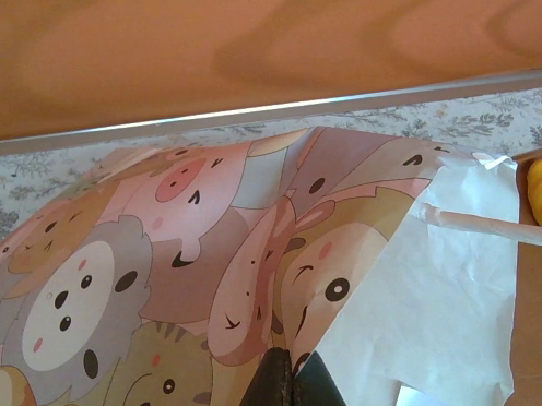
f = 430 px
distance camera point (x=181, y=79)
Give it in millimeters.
Approximately 469 mm

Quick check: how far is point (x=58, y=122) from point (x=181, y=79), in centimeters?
Approximately 14.3 cm

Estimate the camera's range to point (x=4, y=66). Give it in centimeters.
Approximately 40.9 cm

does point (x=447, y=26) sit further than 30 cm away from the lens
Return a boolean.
True

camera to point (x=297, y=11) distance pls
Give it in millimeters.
Approximately 442 mm

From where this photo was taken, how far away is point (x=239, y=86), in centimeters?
Approximately 49.6 cm

